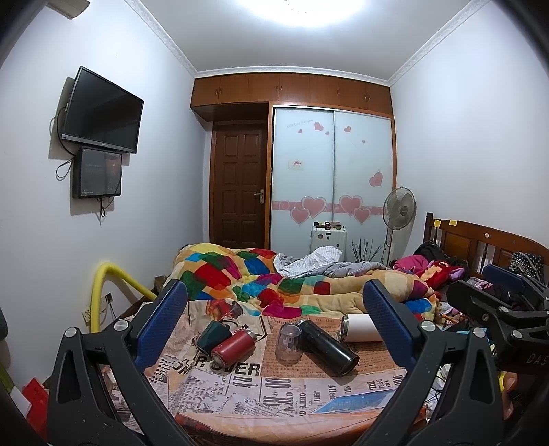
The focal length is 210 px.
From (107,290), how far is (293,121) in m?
2.489

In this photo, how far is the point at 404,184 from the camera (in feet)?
6.874

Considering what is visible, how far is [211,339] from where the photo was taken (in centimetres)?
46.0

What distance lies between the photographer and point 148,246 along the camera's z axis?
1659 mm

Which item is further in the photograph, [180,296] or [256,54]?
[256,54]

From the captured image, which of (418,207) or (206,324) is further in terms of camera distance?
(418,207)

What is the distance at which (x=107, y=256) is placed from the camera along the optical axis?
1.104 meters

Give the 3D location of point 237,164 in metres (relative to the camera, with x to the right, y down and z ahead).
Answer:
(-0.557, -0.837, 2.994)

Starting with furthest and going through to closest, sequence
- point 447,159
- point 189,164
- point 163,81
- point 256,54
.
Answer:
1. point 189,164
2. point 256,54
3. point 163,81
4. point 447,159

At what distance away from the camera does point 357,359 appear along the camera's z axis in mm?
390

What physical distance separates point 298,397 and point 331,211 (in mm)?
2196

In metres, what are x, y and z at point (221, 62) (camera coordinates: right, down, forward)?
(-0.663, -1.934, 1.971)

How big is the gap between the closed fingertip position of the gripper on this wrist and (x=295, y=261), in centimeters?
123.0

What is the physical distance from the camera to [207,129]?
293.0 centimetres

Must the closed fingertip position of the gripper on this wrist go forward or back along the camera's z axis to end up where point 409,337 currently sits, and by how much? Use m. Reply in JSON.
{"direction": "back", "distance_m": 0.067}

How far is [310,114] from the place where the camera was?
7.446 ft

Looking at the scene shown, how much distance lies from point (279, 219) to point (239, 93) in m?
1.633

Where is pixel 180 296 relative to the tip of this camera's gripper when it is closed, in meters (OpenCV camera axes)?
(-0.052, 0.006, -0.028)

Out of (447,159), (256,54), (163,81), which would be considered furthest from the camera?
(256,54)

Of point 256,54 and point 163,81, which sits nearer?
point 163,81

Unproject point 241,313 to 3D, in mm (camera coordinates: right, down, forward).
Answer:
(-128, 345, 730)

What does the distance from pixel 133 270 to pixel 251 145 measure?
230.4cm

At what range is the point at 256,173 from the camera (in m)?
2.988

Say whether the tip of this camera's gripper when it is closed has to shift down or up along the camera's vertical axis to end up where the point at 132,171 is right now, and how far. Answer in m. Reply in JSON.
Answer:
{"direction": "up", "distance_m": 0.438}

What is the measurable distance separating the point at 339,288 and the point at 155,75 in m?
2.253

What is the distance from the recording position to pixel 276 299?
34.28 inches

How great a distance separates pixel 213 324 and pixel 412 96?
2.590 m
